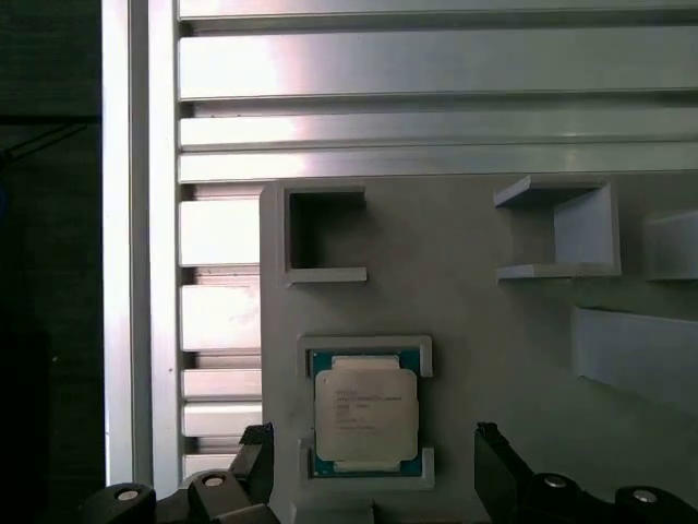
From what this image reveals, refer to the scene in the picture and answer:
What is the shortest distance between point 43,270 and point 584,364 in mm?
1208

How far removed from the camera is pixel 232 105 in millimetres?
209

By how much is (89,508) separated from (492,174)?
0.195 metres

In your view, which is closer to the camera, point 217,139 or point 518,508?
point 518,508

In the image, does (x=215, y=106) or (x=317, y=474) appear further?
(x=215, y=106)

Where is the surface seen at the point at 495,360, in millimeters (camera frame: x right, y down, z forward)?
(68, 43, 196)

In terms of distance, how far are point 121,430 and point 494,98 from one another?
23.8 centimetres

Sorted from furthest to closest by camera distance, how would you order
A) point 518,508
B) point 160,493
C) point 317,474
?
point 160,493
point 317,474
point 518,508

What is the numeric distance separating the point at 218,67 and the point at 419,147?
0.104 metres

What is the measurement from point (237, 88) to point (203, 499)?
178mm

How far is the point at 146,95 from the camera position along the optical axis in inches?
8.24

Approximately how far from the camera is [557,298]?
0.645ft

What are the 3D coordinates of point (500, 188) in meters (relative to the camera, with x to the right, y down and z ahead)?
(0.071, -0.036, 0.199)

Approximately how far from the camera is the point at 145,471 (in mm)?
203

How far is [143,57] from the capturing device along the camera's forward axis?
20.9cm

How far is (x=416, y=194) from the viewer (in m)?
0.200

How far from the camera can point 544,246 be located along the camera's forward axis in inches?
7.77

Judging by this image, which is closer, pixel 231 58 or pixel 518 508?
pixel 518 508

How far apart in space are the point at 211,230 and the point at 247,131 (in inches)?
1.99

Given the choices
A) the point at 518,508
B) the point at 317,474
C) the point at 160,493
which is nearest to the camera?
the point at 518,508

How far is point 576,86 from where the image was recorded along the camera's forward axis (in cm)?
20.5

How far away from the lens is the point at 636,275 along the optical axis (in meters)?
0.197

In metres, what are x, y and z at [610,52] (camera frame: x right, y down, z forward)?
(0.126, -0.103, 0.206)
